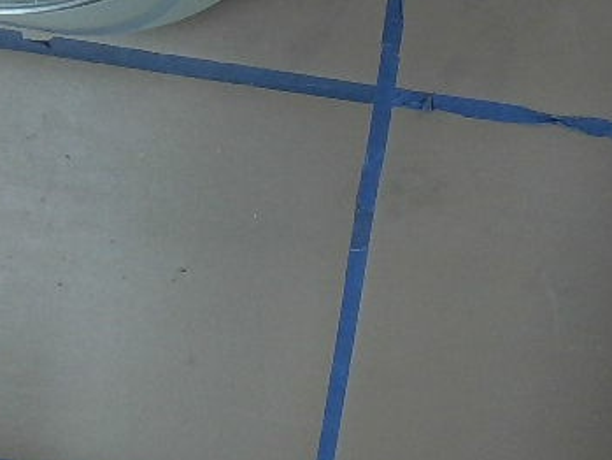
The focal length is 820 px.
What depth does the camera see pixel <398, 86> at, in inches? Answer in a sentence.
From the lens, pixel <398, 86> is about 16.6 inches away.
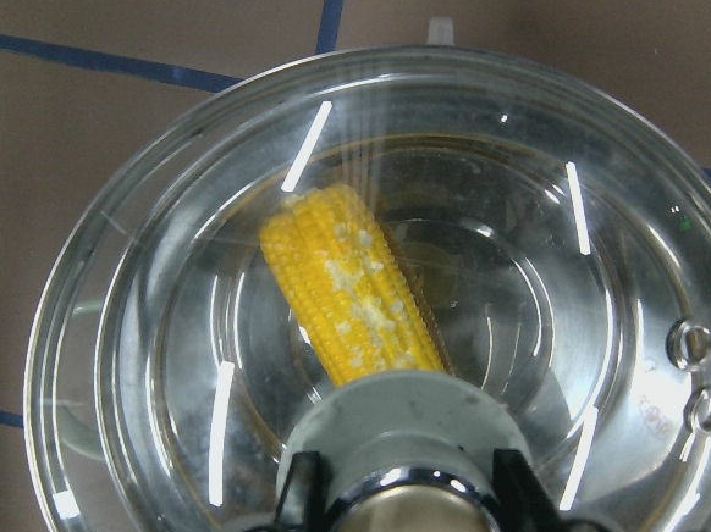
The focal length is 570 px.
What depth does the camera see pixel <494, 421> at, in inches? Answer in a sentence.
From the lens, pixel <494, 421> is about 6.0 inches away.
